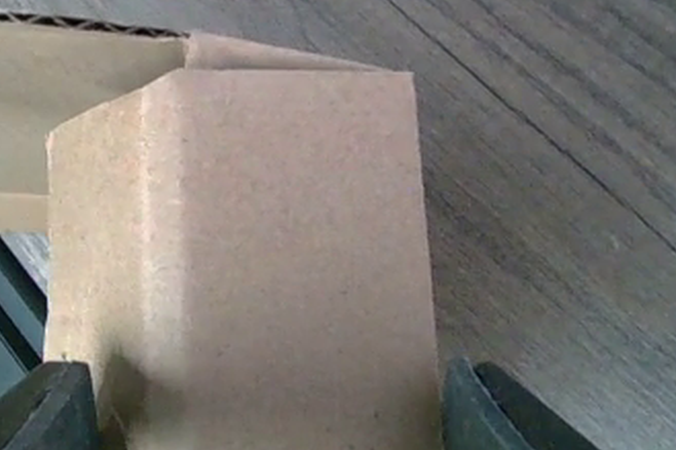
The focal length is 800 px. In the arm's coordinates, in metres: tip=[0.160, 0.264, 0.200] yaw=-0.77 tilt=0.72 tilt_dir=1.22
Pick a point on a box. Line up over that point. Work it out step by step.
Box: at (224, 188)
Spot straight below the gripper: (268, 410)
Offset right in the image ~ -0.001 m
Offset up in the image ~ 0.025 m
Image right, in the arm's axes = (cos(yaw), sin(yaw)) = (cos(-0.77), sin(-0.77)) = (0.718, -0.696)
Image up, in the arm's axes = (-sin(yaw), cos(yaw)) = (0.696, 0.718)
Move = offset right * image right + offset up * image up = -0.001 * (0.718, -0.696) + 0.025 * (0.696, 0.718) = (0.017, 0.019) m
Target = tip + move = (0.160, 0.264) + (0.017, 0.019) = (0.177, 0.283) m
Length of the move = sqrt(0.017**2 + 0.019**2) = 0.025 m
Already lined up (within 0.02 m)? 0.025 >= 0.02, so no
